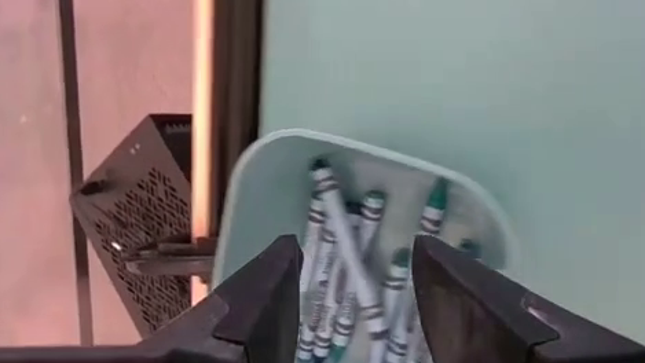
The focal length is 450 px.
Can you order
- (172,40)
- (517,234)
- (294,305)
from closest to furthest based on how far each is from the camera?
(294,305), (517,234), (172,40)

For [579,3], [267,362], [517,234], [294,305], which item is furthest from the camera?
[517,234]

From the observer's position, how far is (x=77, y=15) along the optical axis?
1461 mm

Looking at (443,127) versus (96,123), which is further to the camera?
(96,123)

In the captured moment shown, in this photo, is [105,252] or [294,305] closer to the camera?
[294,305]

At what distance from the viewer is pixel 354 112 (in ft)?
0.676

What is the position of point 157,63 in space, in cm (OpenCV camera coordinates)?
(-51.1, -36.4, 136.3)

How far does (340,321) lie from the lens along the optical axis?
213mm

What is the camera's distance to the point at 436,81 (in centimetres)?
18.9

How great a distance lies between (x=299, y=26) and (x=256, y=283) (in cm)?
16.2

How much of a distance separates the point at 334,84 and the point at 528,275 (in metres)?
0.118

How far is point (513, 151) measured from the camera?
0.180m

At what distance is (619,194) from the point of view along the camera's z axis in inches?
6.56

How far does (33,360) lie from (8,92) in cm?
202.3

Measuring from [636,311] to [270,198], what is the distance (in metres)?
0.146

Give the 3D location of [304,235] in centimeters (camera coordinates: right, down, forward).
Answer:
(-0.9, 2.6, 21.2)

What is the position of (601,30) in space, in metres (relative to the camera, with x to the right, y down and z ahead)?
(0.101, -0.055, 0.162)

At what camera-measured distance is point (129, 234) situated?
66.3 centimetres

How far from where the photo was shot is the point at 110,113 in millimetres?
1471

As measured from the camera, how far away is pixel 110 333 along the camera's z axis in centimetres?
158.5

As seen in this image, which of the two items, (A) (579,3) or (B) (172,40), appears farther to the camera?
(B) (172,40)

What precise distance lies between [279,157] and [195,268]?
0.324ft

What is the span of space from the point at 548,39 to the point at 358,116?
82mm
